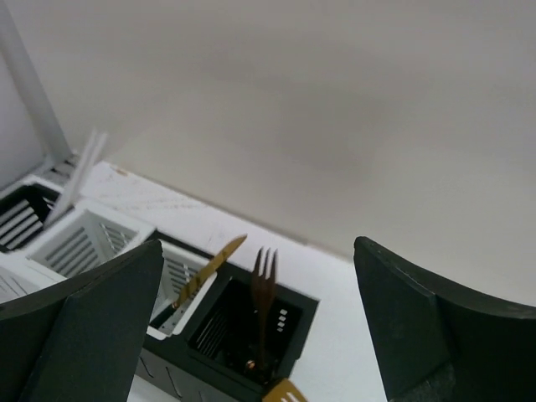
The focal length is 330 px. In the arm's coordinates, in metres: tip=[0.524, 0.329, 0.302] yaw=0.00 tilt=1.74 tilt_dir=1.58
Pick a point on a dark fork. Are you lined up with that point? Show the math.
Dark fork: pixel (263, 284)
Spot straight below the gripper: (250, 381)
Error right in the picture ≈ 0.008 m
Error up in the picture ≈ 0.080 m
Picture right, in the arm's axes = (cos(yaw), sin(yaw)) = (cos(0.00), sin(0.00)) = (1.000, 0.000)
Picture up, in the arm's axes = (-sin(yaw), cos(yaw)) = (0.000, 1.000)
Move = error right × picture right + error up × picture up = 0.008 × (1.000, 0.000) + 0.080 × (0.000, 1.000) = (0.008, 0.080) m
Target = tip + move = (0.524, 0.329) + (0.008, 0.080) = (0.532, 0.409) m
Distance to move = √(0.008² + 0.080²) = 0.080 m
Lined up (within 0.02 m)? 0.080 ≥ 0.02, so no
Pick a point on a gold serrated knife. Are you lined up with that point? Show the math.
Gold serrated knife: pixel (196, 282)
Spot straight below the gripper: (250, 381)
Error right in the picture ≈ -0.056 m
Error up in the picture ≈ 0.093 m
Picture right, in the arm's axes = (cos(yaw), sin(yaw)) = (cos(0.00), sin(0.00)) = (1.000, 0.000)
Picture up, in the arm's axes = (-sin(yaw), cos(yaw)) = (0.000, 1.000)
Move = error right × picture right + error up × picture up = -0.056 × (1.000, 0.000) + 0.093 × (0.000, 1.000) = (-0.056, 0.093) m
Target = tip + move = (0.524, 0.329) + (-0.056, 0.093) = (0.468, 0.422) m
Distance to move = √((-0.056)² + 0.093²) = 0.109 m
Lined up (within 0.02 m)? 0.109 ≥ 0.02, so no
